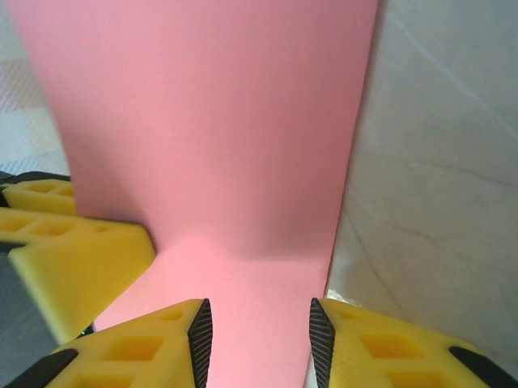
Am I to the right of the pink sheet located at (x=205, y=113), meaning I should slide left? Yes.
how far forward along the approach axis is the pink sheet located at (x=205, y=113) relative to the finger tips 0.020 m forward.
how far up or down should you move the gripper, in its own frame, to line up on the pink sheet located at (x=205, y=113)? 0.054 m up.
